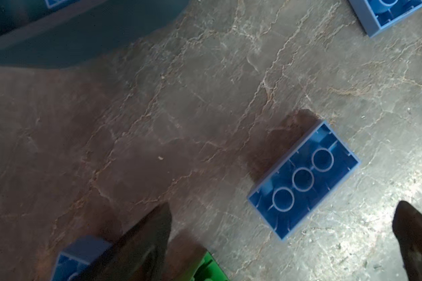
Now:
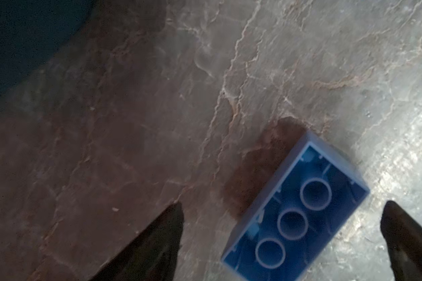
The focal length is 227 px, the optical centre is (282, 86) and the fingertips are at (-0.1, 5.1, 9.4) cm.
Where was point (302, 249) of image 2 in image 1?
[307, 201]
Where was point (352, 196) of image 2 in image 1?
[347, 166]
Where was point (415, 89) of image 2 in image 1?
[398, 105]
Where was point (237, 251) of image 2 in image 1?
[259, 193]
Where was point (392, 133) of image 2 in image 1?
[379, 134]
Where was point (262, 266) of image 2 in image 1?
[275, 208]
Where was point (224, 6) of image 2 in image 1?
[274, 25]
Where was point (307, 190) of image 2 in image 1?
[317, 156]
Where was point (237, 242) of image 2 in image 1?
[261, 185]
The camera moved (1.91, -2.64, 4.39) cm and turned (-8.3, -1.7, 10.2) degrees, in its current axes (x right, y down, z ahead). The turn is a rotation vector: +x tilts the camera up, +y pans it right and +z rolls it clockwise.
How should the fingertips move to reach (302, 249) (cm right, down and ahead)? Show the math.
In image 1: (307, 201)
Lens distortion: small
With the camera's turn undone = (307, 201) rotated by (8.3, 1.7, -10.2) degrees = (328, 157)
Shift in y = 157 - 249 = -92 px
Pixels from centre = 157 - 86 = 71 px
Depth = (focal length × move down - pixels from centre × move ahead) / shift = (227 × (-2.64) - 71 × 4.39) / (-92) = (-599.28 - 311.69) / (-92) = -910.97 / (-92) = 9.9 cm
Right of the camera ≈ 0.9 cm
Down from the camera ≈ 6.7 cm
From the fingertips = (right, down, depth) - fingertips = (0.9, 6.7, 9.9) - (-0.1, 5.1, 9.4) = (1.0, 1.6, 0.5) cm
Between the fingers? maybe
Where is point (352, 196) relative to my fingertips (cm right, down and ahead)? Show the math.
In image 1: (347, 166)
Lens distortion: small
With the camera's turn undone = (347, 166) rotated by (8.3, 1.7, -10.2) degrees = (362, 119)
Shift in y = 119 - 196 = -77 px
Pixels from centre = 119 - 86 = 33 px
Depth = (focal length × move down - pixels from centre × move ahead) / shift = (227 × (-2.64) - 33 × 4.39) / (-77) = (-599.28 - 144.87) / (-77) = -744.15 / (-77) = 9.7 cm
Right of the camera ≈ 3.0 cm
Down from the camera ≈ 4.4 cm
From the fingertips = (right, down, depth) - fingertips = (3.0, 4.4, 9.7) - (-0.1, 5.1, 9.4) = (3.1, -0.7, 0.3) cm
Between the fingers? maybe
